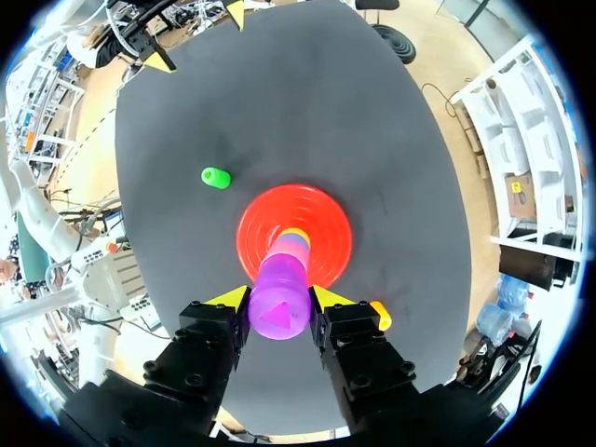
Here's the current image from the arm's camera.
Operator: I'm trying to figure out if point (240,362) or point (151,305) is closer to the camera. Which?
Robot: point (240,362)
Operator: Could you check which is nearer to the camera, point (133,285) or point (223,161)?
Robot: point (223,161)
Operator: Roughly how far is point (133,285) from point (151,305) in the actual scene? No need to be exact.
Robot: approximately 99 mm
